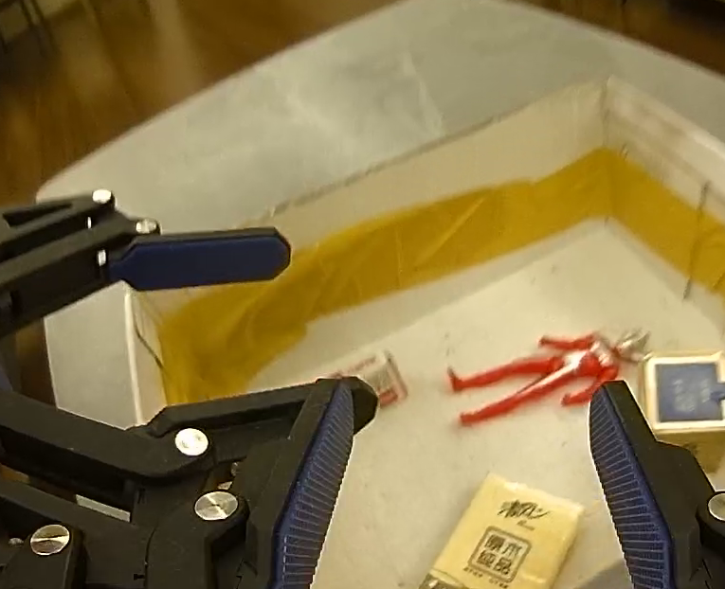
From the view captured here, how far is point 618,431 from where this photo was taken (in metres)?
0.10

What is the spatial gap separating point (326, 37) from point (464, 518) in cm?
68.7

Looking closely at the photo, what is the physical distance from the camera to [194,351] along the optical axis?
32.1 cm

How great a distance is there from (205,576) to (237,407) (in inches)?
2.32

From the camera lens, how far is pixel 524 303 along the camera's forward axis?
1.194 ft

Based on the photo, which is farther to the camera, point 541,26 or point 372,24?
point 372,24

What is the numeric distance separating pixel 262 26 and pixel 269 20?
46mm

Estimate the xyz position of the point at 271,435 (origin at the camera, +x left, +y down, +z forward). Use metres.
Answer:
(0.021, 0.032, 0.130)

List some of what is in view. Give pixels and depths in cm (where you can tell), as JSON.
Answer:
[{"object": "white box", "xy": [717, 174], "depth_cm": 24.4}, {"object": "red-and-white packet", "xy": [380, 372]}, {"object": "yellow tissue pack", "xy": [503, 546], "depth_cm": 24.5}, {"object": "blue lid", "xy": [690, 396], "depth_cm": 23.8}]

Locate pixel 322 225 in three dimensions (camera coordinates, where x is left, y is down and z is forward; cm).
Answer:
(2.2, -3.6, 31.2)

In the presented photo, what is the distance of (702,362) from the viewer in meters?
0.24

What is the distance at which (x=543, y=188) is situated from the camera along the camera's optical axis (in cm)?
35.2

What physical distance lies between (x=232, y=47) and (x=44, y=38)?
2499 mm

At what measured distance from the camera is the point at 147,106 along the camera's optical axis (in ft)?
6.56

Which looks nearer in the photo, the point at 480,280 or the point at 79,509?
the point at 79,509

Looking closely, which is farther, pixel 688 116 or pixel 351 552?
pixel 688 116

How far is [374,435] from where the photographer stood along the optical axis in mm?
330

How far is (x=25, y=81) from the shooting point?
9.424ft
